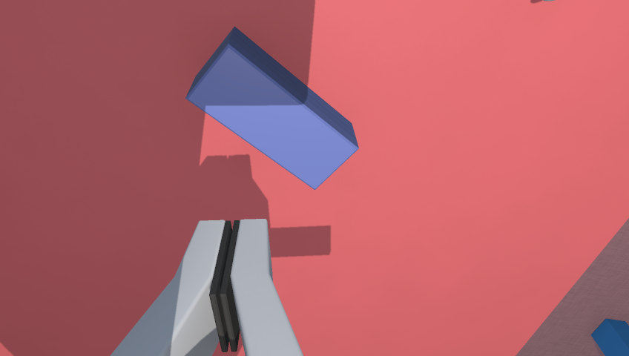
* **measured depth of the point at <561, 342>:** 1.72m
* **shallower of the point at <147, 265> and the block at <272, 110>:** the block at <272, 110>
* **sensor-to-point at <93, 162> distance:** 0.22m
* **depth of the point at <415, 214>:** 0.25m
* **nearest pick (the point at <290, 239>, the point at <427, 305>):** the point at <290, 239>
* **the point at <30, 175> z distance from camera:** 0.23m
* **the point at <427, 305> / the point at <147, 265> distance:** 0.18m
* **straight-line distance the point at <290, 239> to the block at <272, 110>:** 0.10m
